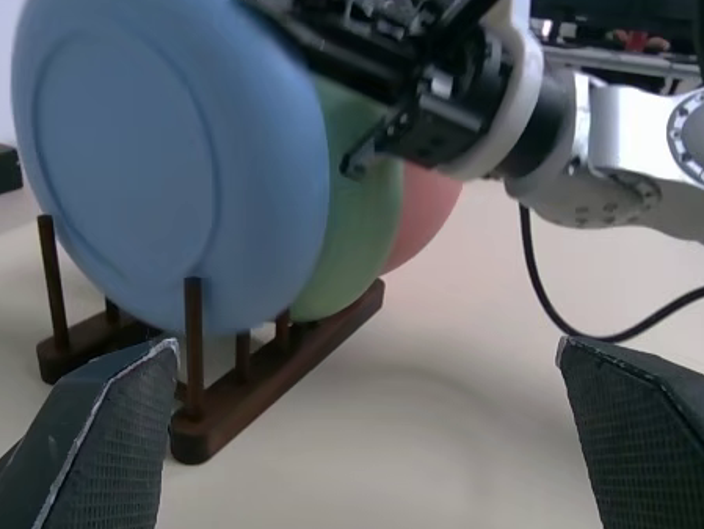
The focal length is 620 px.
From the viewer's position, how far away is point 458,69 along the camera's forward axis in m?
0.245

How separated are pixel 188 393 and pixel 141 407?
0.203 meters

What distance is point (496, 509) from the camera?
0.266 m

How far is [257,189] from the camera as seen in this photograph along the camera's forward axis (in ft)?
0.780

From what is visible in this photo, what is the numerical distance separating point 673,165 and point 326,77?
5.68 inches

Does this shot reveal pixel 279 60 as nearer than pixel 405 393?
Yes

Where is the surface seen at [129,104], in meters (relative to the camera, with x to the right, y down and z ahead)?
(-0.089, -0.064, 0.249)

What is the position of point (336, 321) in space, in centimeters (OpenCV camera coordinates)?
(-0.9, 3.4, 37.2)

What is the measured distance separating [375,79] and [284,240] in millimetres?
73

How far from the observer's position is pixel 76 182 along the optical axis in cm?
28.4

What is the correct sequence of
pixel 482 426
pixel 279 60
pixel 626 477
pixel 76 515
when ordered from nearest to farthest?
pixel 76 515, pixel 626 477, pixel 279 60, pixel 482 426

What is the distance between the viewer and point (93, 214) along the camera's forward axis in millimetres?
287

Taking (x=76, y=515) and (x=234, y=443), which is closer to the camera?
(x=76, y=515)

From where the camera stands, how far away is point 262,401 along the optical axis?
303mm

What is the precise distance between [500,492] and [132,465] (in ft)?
0.761

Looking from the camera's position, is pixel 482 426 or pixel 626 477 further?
pixel 482 426

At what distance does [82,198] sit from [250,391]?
0.396 ft

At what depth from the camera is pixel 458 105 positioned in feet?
0.799

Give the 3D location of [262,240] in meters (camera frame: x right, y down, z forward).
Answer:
(-0.036, -0.009, 0.250)

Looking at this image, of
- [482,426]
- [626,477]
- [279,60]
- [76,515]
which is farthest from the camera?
[482,426]

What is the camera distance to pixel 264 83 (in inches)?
8.97

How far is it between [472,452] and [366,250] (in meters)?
0.110

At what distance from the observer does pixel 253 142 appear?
232 millimetres
